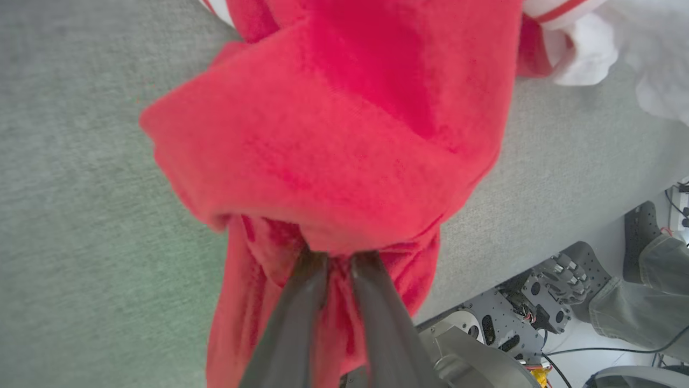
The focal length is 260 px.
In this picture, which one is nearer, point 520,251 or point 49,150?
point 49,150

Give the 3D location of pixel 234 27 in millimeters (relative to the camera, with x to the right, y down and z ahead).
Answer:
(-40, -58, 96)

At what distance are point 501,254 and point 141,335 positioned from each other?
19.4cm

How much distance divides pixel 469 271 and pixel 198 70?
0.171m

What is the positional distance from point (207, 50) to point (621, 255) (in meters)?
1.387

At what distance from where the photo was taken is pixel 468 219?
0.148 meters

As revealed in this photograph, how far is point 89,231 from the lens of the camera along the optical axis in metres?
0.093

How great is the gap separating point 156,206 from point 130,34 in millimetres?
61

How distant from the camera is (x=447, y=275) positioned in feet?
0.497

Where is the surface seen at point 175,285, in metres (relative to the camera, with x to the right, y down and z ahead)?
(-0.069, 0.041, 0.106)

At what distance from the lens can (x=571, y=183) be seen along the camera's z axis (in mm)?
174

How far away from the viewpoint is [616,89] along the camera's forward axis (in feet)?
0.574

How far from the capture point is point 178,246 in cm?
10.3

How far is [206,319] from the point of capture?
11.4cm

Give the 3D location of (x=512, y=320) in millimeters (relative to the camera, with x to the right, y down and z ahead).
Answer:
(324, 261, 492)

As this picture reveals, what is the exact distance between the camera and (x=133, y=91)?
90 millimetres

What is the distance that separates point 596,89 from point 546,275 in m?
0.429

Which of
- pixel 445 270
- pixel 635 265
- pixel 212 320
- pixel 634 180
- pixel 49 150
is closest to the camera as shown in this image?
pixel 49 150

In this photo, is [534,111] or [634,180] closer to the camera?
[534,111]

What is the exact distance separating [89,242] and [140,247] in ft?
0.055

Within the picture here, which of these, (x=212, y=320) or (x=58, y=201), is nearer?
(x=58, y=201)

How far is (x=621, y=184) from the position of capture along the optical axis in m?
0.199

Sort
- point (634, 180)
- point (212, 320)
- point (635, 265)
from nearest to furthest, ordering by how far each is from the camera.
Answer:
point (212, 320) → point (634, 180) → point (635, 265)
